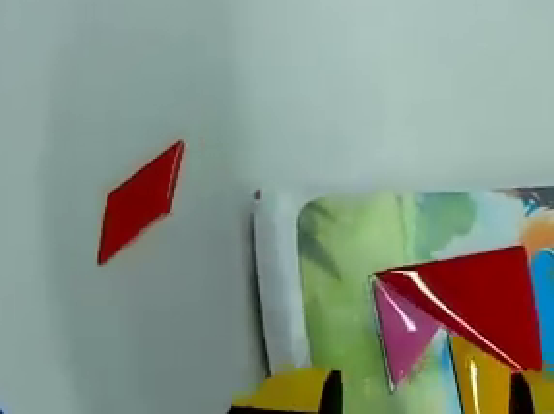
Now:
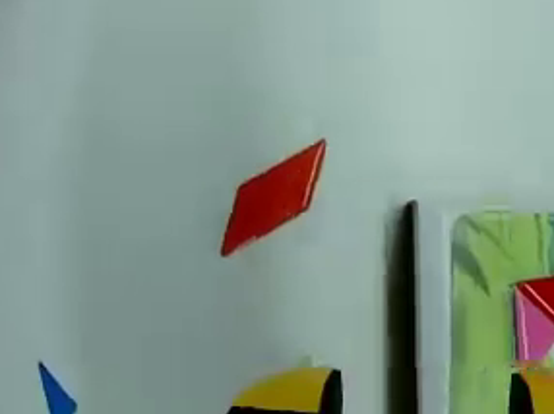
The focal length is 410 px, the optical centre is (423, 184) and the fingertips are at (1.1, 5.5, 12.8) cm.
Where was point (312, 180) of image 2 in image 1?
[173, 181]
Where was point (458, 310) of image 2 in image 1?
[310, 304]
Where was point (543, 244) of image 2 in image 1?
[407, 227]
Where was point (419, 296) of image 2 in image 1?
[264, 290]
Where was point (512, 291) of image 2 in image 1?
[372, 281]
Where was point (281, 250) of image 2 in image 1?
[150, 253]
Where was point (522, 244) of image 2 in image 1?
[380, 229]
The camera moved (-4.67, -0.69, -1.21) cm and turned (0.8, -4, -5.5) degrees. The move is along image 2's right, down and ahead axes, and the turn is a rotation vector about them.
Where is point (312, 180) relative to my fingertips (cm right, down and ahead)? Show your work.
Same point in image 1: (173, 181)
Lens distortion: too large to triangulate
Estimated depth ≈ 16.6 cm
Right of the camera = (x - centre x) * depth / focal length = (312 - 423) * 16.6 / 410 = -4.5 cm
Down from the camera = (y - centre y) * depth / focal length = (180 - 184) * 16.6 / 410 = -0.2 cm
From the fingertips = (right, down, depth) - fingertips = (-4.5, -0.2, 16.6) - (1.1, 5.5, 12.8) = (-5.6, -5.7, 3.8) cm
Between the fingers? no
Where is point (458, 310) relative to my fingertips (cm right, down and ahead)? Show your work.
Same point in image 1: (310, 304)
Lens distortion: small
Without the rotation = (310, 304) rotated by (-0.8, 4, 5.5) degrees = (329, 298)
Disparity in x = 329 - 458 = -129 px
Pixels from centre = 329 - 423 = -94 px
Depth = (focal length * move right - pixels from centre * move ahead) / disparity = (410 * (-4.67) - (-94) * (-1.21)) / (-129) = (-1914.7 - 113.74) / (-129) = -2028.44 / (-129) = 15.7 cm
Right of the camera ≈ 1.4 cm
Down from the camera ≈ 5.0 cm
From the fingertips = (right, down, depth) - fingertips = (1.4, 5.0, 15.7) - (1.1, 5.5, 12.8) = (0.3, -0.5, 2.9) cm
Between the fingers? no
